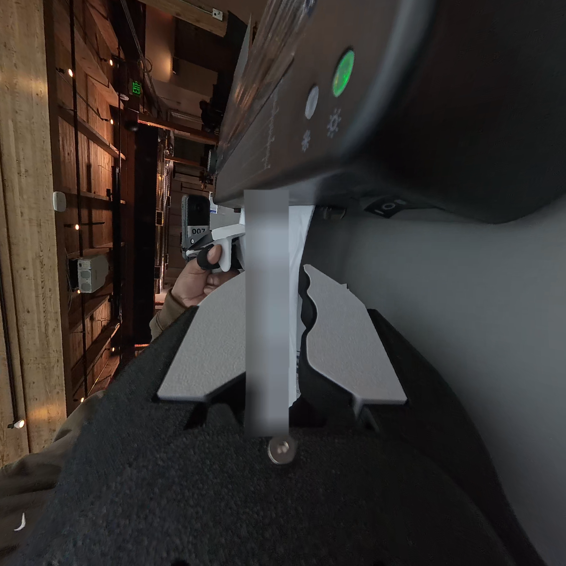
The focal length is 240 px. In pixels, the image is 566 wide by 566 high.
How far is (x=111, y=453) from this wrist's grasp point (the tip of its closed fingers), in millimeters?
110

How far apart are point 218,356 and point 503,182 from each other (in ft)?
0.284

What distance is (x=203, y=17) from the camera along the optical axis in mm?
3138

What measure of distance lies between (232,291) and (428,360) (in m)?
0.086

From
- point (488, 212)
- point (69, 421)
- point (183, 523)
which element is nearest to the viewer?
point (183, 523)

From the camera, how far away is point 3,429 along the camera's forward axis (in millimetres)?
3478

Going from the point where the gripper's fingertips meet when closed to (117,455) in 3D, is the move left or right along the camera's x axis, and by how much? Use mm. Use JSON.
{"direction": "left", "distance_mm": 35}

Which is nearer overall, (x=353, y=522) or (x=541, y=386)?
(x=353, y=522)

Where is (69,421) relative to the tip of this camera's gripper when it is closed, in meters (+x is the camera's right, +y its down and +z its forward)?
(-0.330, 0.223, 0.223)

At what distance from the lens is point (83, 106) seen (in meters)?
4.668

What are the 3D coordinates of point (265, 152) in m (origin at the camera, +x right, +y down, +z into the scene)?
(-0.008, -0.057, 0.103)

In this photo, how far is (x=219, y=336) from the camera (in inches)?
3.20

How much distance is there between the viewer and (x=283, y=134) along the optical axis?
0.081 m

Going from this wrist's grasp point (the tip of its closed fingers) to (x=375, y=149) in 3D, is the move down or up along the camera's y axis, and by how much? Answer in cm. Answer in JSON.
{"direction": "up", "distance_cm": 1.8}

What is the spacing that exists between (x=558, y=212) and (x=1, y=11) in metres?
4.901

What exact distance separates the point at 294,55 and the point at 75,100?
5922mm

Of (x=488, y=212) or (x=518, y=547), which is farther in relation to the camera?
(x=488, y=212)

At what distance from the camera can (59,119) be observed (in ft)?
12.087

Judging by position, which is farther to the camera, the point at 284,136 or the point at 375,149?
the point at 284,136

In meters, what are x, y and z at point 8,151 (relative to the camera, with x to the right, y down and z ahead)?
(-3.267, -1.561, 2.828)

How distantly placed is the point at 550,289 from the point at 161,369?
0.366 ft

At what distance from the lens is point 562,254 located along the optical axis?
0.209 feet

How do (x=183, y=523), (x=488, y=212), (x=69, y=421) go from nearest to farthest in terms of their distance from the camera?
1. (x=183, y=523)
2. (x=488, y=212)
3. (x=69, y=421)

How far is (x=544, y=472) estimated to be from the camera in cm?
6.4

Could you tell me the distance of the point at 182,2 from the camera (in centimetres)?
299.2

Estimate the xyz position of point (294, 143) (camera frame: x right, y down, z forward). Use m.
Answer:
(0.003, -0.042, 0.071)

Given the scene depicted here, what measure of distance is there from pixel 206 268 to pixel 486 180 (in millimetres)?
325
